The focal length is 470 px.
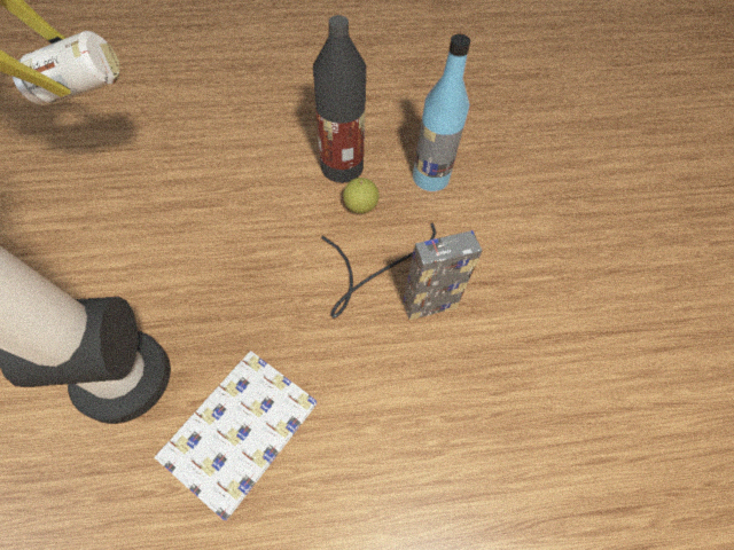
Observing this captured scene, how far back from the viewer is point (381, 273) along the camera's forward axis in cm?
83.9

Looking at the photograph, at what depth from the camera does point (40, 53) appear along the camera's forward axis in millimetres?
598

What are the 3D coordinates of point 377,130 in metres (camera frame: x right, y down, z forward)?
(0.024, -0.316, 1.022)

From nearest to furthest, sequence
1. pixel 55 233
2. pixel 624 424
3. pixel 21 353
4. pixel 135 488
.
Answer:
1. pixel 21 353
2. pixel 135 488
3. pixel 624 424
4. pixel 55 233

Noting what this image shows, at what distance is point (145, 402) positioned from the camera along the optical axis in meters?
0.687

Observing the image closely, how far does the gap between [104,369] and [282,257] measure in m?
0.365

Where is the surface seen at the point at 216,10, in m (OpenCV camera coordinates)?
(-0.393, -0.689, 1.221)

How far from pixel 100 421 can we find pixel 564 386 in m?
0.710

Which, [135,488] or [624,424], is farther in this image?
[624,424]

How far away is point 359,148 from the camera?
0.885 meters

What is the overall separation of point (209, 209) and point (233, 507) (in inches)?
20.90

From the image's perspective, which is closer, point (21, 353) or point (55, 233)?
point (21, 353)

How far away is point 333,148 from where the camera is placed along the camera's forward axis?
0.864m

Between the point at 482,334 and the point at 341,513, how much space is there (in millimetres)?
356

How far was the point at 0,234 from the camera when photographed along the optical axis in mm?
861

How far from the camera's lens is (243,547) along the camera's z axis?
627 millimetres

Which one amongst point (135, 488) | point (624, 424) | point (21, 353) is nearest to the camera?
point (21, 353)

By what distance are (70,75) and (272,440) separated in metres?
0.557

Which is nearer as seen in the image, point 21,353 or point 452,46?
point 21,353

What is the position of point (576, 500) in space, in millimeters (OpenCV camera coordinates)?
(298, 321, 667)

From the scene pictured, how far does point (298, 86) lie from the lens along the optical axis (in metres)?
1.085

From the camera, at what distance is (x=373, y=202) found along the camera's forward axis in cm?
87.0

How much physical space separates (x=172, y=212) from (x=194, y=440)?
1.436ft
